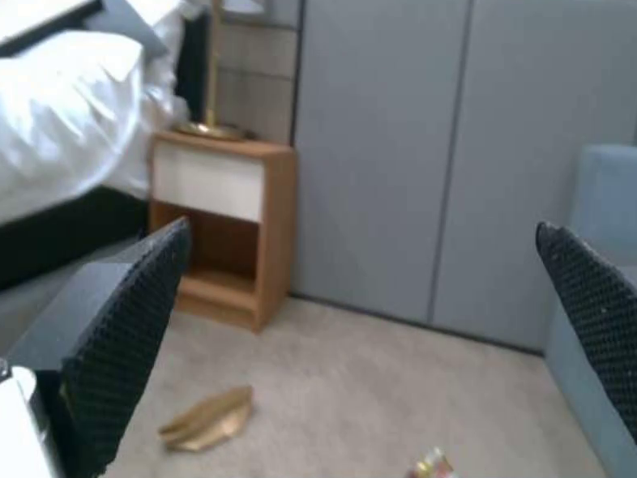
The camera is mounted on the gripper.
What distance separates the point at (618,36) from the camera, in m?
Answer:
1.138 m.
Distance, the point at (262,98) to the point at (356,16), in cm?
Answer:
The distance is about 42.1 cm.
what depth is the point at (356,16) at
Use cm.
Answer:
Approximately 135.7 cm.
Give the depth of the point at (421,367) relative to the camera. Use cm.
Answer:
About 121.7 cm from the camera.
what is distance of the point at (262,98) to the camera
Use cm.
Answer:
151.1 cm.
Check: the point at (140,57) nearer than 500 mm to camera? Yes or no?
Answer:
No
